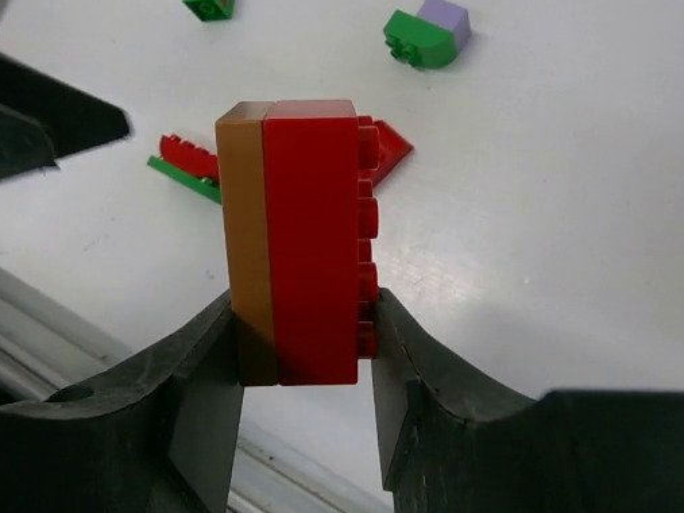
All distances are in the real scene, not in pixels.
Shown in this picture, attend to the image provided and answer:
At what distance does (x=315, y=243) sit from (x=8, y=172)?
106mm

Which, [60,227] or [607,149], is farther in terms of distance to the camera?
[60,227]

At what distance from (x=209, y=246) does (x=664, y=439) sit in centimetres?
41.3

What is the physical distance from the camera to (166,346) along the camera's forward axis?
0.324 feet

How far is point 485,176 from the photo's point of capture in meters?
0.366

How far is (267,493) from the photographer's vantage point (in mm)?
382

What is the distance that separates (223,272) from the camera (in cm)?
41.8

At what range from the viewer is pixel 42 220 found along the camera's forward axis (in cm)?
49.0

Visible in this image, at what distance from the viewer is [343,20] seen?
423mm

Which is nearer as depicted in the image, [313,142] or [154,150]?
[313,142]

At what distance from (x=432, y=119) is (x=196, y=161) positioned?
0.183 m

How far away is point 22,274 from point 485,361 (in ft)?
1.375

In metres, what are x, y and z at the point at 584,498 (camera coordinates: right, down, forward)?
(0.015, 0.015, 0.033)

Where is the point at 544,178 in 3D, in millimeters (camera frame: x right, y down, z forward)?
(135, -52, 353)

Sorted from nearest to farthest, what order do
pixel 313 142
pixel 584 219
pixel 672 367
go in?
pixel 313 142
pixel 672 367
pixel 584 219

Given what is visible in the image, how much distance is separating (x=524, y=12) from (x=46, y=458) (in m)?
0.414

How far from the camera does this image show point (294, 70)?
1.408 feet

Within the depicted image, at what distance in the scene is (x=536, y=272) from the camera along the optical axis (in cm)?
34.5

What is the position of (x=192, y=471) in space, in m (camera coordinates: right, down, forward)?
(-0.024, 0.035, 0.087)

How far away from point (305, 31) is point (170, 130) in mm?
145

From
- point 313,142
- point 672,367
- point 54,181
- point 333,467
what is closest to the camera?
point 313,142

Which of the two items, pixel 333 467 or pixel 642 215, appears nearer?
pixel 642 215

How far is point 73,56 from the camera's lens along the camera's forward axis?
515 mm
